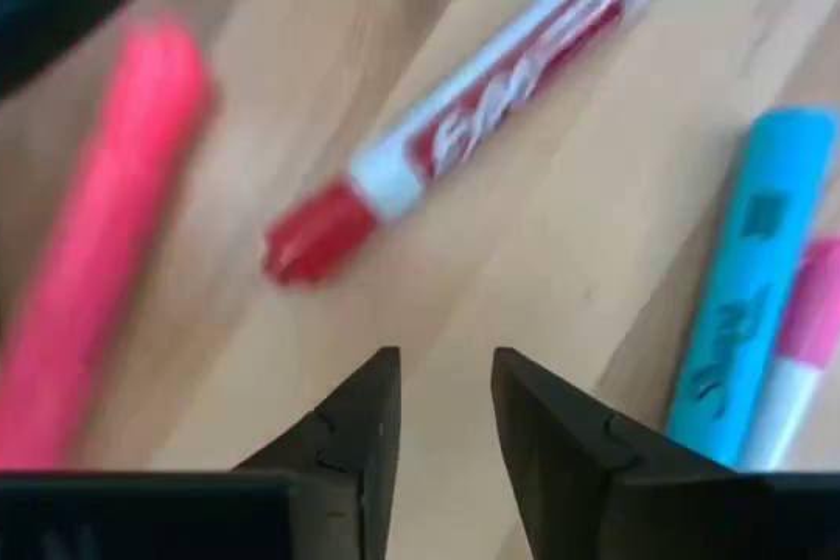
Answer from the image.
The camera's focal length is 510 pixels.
(1) To slide the pink-and-white marker at (805, 343) horizontally in the image until it touches the red-capped marker at (447, 133), which way does the pink-and-white marker at (805, 343) move, left or right?
[a] left
[b] right
Solution: [a]
(2) If a zoomed-in crop is centered on the red-capped marker at (447, 133) and I want it on the pink marker at (89, 266) instead, which way do I slide the crop, left or right?
[a] right
[b] left
Solution: [b]
(3) In a horizontally flipped print of this photo, which half, left or right, should you tell a friend to check for the pink-and-white marker at (805, 343)?
[a] right
[b] left
Solution: [b]
(4) Bucketing x into two bins where bin 0 is the right half, which does the cyan marker at (758, 266) fall in, column 1 or column 0?
[a] column 0
[b] column 1
Solution: [a]
(5) In Hebrew reading order, which of the pink marker at (89, 266) or the cyan marker at (758, 266) would be read last?
[a] the cyan marker
[b] the pink marker
Solution: [b]
